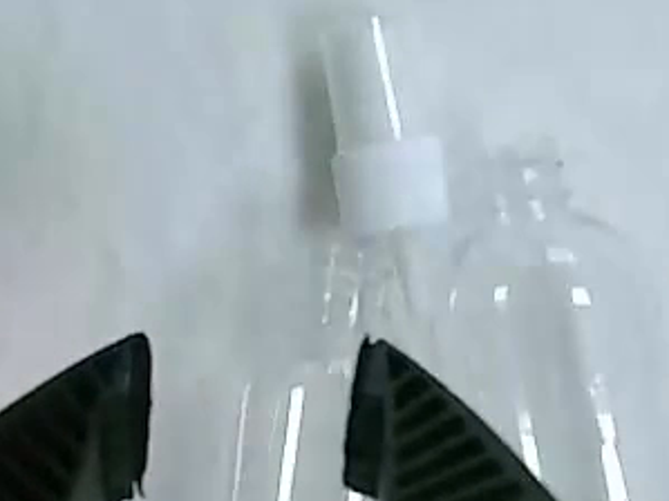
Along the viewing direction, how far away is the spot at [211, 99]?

About 23.0 cm

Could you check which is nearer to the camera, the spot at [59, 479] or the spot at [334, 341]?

The spot at [59, 479]

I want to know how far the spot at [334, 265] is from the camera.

About 23.3 cm

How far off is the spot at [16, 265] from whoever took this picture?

About 22.2 cm

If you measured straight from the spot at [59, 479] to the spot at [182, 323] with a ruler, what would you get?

About 12.0 cm

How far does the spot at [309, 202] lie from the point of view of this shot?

About 23.2 cm

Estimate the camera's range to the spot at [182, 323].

About 22.8 cm

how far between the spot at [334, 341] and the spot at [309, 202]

About 3.2 cm

